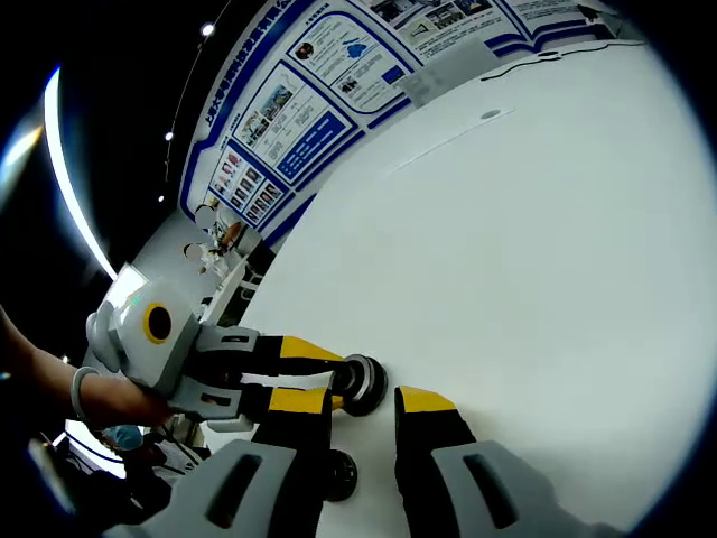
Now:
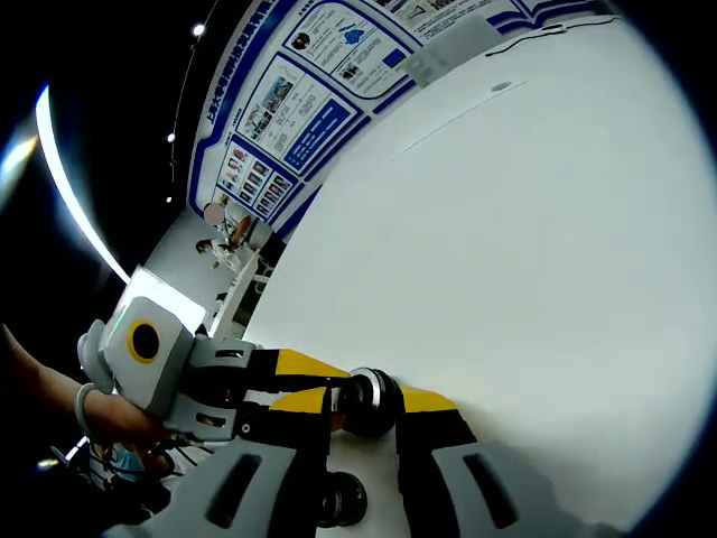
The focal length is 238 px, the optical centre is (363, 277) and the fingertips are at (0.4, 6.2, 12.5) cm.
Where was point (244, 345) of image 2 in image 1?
[249, 332]
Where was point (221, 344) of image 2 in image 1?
[226, 331]
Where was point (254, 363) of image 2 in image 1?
[259, 348]
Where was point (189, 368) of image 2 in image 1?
[195, 351]
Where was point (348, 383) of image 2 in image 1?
[344, 367]
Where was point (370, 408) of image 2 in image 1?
[361, 390]
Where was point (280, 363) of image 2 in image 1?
[284, 348]
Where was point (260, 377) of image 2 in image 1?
[265, 359]
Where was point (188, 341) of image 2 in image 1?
[195, 326]
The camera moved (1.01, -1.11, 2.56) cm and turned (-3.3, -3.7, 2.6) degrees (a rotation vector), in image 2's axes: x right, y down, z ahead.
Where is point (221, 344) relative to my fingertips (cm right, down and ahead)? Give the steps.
Match in image 1: (226, 331)
Lens distortion: too large to triangulate
Depth by eye ≈ 15.3 cm
Right of the camera ≈ -10.8 cm
Down from the camera ≈ 5.2 cm
Offset = (right, down, depth) − fingertips = (-10.8, 5.2, 15.3) − (0.4, 6.2, 12.5) = (-11.2, -1.0, 2.8) cm
If I closed now, would that point be between the fingertips? no
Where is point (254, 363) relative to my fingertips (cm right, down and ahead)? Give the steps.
Match in image 1: (259, 348)
Lens distortion: too large to triangulate
Depth by eye ≈ 13.8 cm
Right of the camera ≈ -7.1 cm
Down from the camera ≈ 5.7 cm
Offset = (right, down, depth) − fingertips = (-7.1, 5.7, 13.8) − (0.4, 6.2, 12.5) = (-7.5, -0.5, 1.3) cm
If I closed now, would that point be between the fingertips? no
